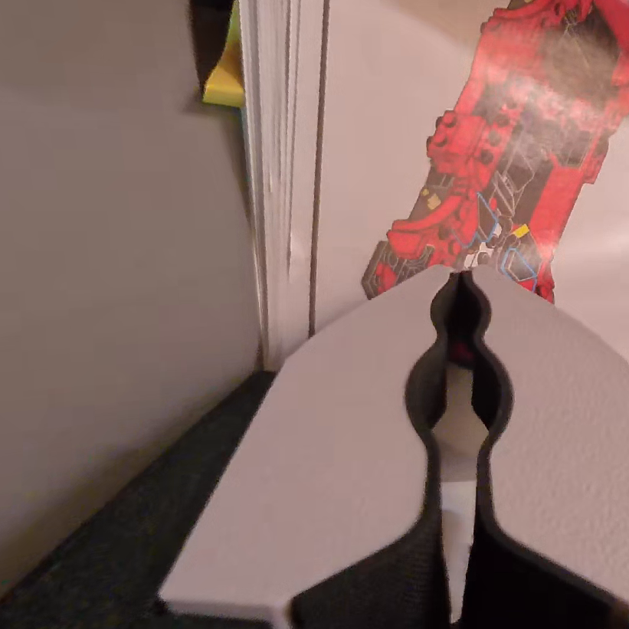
the depth at pixel (553, 5)? around 145 mm
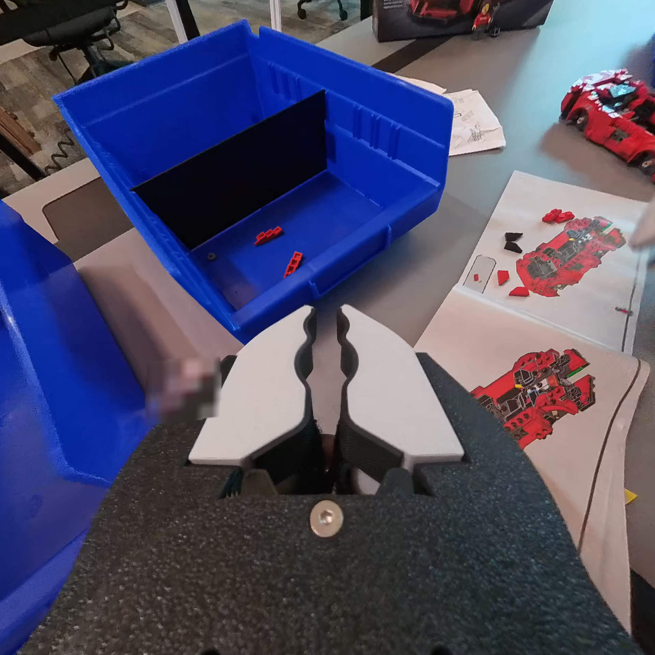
the depth at pixel (654, 422)? around 176 mm
